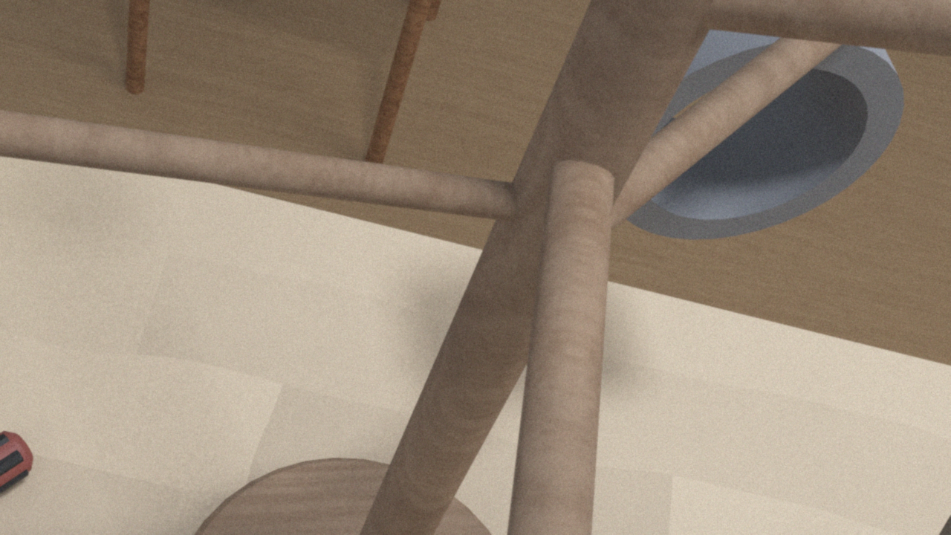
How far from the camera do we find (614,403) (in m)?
0.587

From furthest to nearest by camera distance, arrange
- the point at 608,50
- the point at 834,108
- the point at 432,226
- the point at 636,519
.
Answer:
the point at 432,226 → the point at 636,519 → the point at 834,108 → the point at 608,50

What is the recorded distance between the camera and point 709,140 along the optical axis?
12.54 inches

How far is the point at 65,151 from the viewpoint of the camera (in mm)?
230

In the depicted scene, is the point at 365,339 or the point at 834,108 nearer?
the point at 834,108

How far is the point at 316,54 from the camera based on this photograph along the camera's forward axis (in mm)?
2013

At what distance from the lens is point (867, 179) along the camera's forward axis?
2178 millimetres

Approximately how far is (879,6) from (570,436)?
0.088 meters

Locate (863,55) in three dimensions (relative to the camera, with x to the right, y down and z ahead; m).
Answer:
(0.119, -0.065, 0.375)

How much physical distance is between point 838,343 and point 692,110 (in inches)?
14.21

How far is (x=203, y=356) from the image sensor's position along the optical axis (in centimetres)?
54.6

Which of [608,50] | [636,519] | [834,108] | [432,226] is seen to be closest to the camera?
[608,50]

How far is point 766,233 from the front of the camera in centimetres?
203.5

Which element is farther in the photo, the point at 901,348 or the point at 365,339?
the point at 901,348

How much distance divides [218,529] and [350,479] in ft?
0.191

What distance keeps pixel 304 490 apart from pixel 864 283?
1.679m

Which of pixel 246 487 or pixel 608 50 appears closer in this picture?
pixel 608 50

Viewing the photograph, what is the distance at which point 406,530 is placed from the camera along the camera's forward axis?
0.387 meters

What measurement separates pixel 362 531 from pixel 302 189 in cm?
19.6

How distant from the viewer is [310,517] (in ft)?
1.636

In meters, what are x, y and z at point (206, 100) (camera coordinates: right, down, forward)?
(-0.415, -0.257, 1.894)

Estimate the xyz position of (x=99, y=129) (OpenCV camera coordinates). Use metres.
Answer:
(-0.071, -0.026, 0.233)
